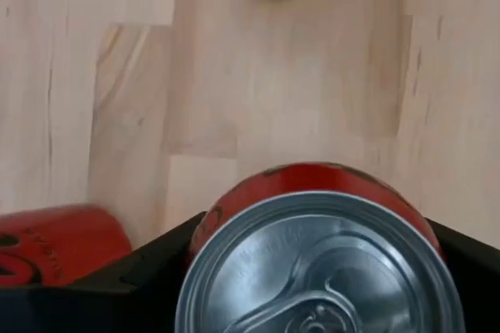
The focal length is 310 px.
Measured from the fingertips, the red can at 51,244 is 11.5cm away.
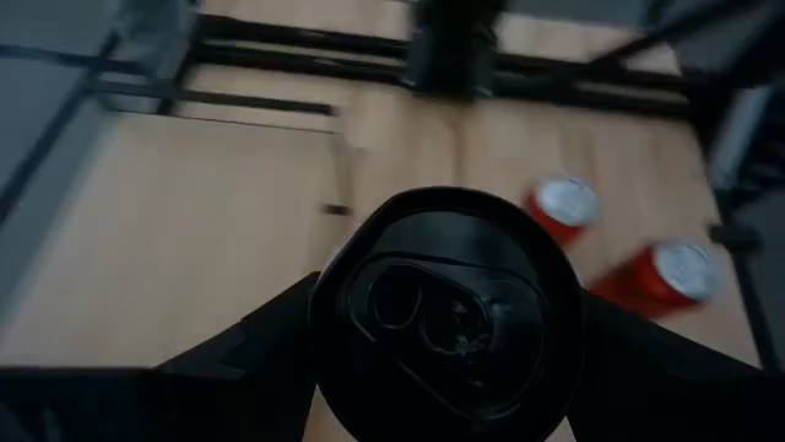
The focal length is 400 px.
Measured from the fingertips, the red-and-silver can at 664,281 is 30.6cm away.
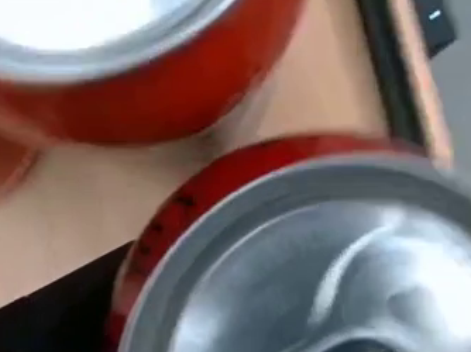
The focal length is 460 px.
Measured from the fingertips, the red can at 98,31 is 7.0cm away.
